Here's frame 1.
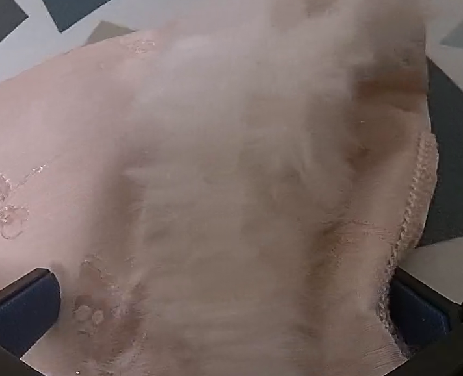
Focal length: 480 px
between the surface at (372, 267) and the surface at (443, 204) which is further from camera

The surface at (443, 204).

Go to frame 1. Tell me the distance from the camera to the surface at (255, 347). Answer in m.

0.117 m.

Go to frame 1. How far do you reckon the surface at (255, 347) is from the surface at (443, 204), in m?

0.093 m.

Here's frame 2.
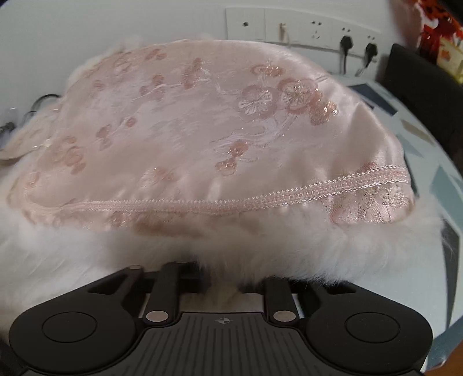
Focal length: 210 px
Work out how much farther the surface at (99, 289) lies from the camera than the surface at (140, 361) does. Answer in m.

0.031 m.

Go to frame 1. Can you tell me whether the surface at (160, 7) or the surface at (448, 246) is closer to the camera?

The surface at (448, 246).

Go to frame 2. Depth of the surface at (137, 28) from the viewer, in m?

0.351 m.

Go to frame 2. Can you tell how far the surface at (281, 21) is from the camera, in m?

0.348 m.

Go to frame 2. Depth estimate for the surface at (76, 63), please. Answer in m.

0.385 m.

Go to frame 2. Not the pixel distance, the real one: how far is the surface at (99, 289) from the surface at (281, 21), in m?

0.552 m.

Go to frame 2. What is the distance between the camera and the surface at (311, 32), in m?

0.363 m.

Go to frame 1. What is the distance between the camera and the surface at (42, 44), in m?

0.268 m.

